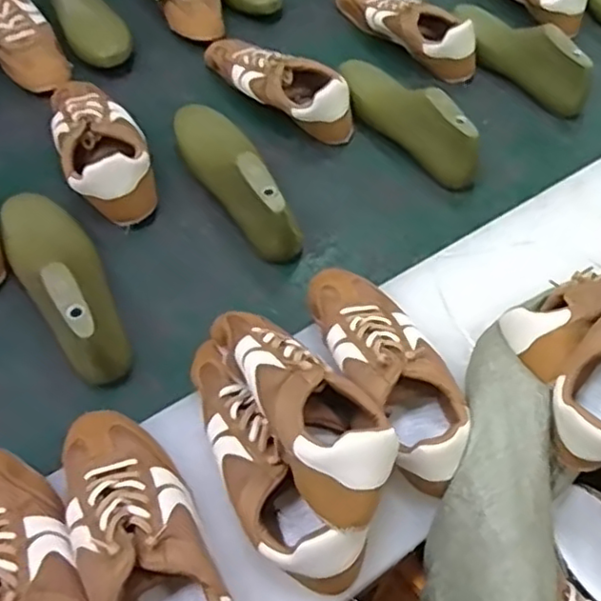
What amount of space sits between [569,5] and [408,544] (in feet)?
3.003

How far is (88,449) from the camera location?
562 mm

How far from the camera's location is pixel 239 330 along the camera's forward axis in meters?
0.605

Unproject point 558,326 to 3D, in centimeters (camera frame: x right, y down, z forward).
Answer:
(24.0, 2.4, 57.3)

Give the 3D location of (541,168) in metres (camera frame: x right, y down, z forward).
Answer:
(0.340, -0.185, 0.888)

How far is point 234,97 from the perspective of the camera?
0.988 meters

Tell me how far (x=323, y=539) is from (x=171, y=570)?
0.115 m

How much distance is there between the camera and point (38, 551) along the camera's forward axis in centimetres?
50.9

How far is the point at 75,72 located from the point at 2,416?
533 mm

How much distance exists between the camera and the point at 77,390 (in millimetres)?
683

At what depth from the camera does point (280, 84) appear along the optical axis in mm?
905

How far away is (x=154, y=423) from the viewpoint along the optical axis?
0.622 m

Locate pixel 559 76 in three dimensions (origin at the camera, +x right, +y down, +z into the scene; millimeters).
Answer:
(378, -323, 922)

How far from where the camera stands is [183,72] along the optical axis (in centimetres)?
101.0

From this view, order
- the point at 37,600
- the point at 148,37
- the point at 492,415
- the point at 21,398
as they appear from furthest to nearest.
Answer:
the point at 148,37, the point at 21,398, the point at 492,415, the point at 37,600

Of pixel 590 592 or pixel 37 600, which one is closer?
pixel 37 600

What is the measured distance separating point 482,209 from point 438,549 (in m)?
0.476

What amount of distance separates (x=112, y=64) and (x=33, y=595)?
0.739 m

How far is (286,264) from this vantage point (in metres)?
0.798

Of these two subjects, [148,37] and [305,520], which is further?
[148,37]

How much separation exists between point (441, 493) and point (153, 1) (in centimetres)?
91.9

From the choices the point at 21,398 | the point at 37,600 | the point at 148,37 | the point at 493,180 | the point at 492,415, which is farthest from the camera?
the point at 148,37

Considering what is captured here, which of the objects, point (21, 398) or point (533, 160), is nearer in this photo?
point (21, 398)
